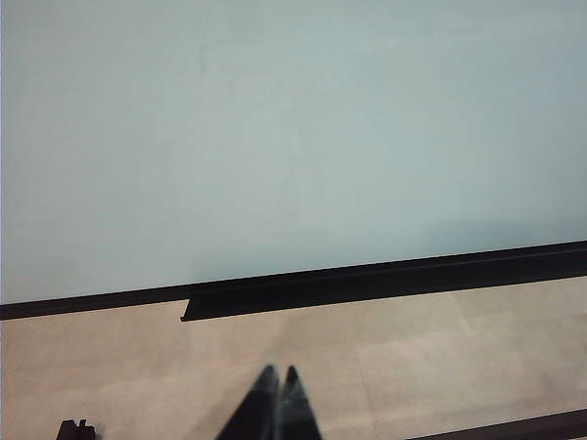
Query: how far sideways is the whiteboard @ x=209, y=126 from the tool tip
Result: 6.6 cm to the left
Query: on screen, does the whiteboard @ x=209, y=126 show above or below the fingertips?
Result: above
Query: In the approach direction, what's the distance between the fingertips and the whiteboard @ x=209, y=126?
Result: about 21.5 cm
